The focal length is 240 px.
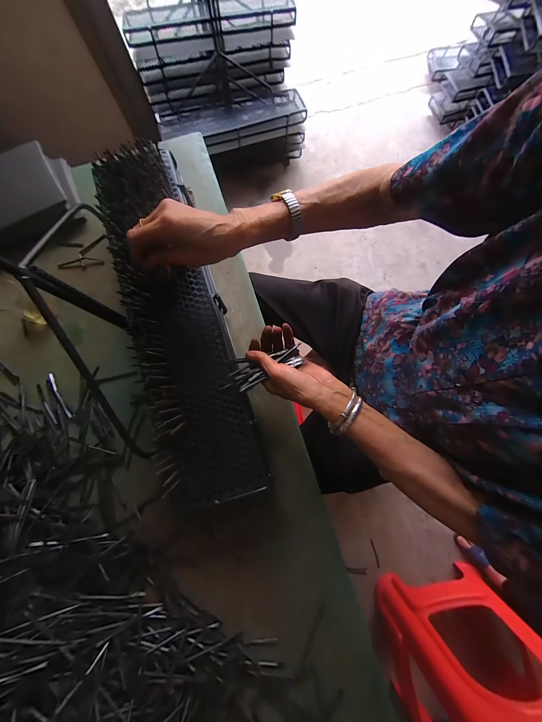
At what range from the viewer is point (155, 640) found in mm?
353

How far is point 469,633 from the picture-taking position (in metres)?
0.848

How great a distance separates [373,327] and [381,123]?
153.8 cm

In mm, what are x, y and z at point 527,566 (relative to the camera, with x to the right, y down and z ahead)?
(227, 182, 213)

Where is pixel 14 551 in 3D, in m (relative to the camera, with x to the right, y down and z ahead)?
(-0.365, 0.272, 0.343)

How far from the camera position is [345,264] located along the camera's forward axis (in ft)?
3.707

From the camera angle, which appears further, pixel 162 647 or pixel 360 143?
pixel 360 143

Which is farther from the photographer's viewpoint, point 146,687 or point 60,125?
point 60,125

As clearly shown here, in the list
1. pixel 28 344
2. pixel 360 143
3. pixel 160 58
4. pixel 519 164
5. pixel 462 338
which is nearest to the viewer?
pixel 519 164

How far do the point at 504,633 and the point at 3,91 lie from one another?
8.859 ft

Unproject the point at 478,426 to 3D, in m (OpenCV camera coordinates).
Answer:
(0.201, 0.064, 0.234)

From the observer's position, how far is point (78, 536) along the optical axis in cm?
37.4

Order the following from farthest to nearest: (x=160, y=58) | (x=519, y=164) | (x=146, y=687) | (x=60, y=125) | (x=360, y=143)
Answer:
1. (x=360, y=143)
2. (x=60, y=125)
3. (x=160, y=58)
4. (x=146, y=687)
5. (x=519, y=164)

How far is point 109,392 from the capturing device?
1.456 ft

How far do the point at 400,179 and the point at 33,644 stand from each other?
740 millimetres

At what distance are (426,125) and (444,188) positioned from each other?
1.601 metres

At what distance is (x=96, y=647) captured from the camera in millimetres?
333

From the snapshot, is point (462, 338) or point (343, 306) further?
point (343, 306)

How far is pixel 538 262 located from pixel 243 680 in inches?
23.97

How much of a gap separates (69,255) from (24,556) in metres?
0.523

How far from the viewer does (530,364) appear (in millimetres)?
183

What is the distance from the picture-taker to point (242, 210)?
306 millimetres

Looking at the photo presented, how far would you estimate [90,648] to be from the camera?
1.093 feet
